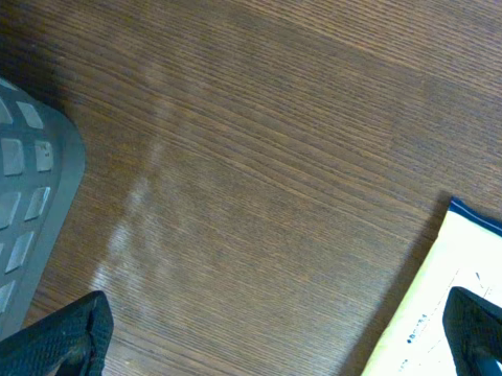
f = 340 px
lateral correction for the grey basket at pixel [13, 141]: left
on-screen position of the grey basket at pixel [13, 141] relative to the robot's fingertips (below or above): above
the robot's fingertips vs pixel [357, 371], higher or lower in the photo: higher
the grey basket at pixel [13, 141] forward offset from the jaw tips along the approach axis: 0.097 m
